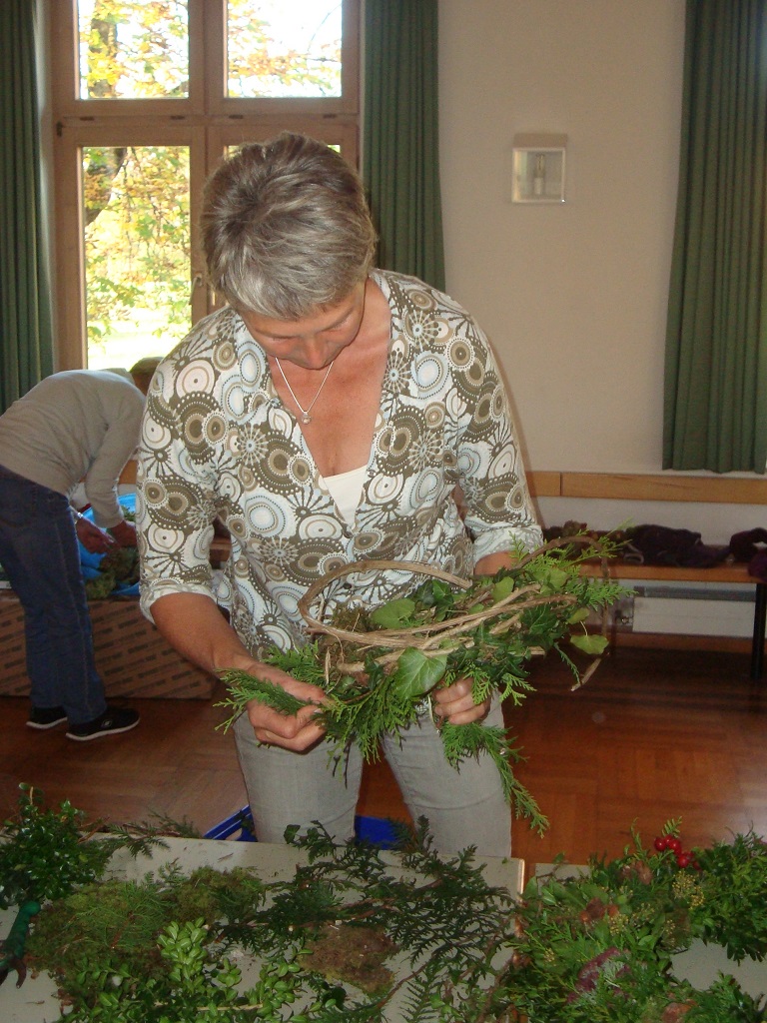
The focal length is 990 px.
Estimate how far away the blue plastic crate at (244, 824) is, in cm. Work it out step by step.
Endpoints: (220, 822), (403, 832)
True span ≈ 35.4 cm
Span in the image = √((403 - 220)² + (832 - 822)²) = 183 px
Depth = focal length · true span / span in the image = 990 · 35.4 / 183 = 191.5 cm
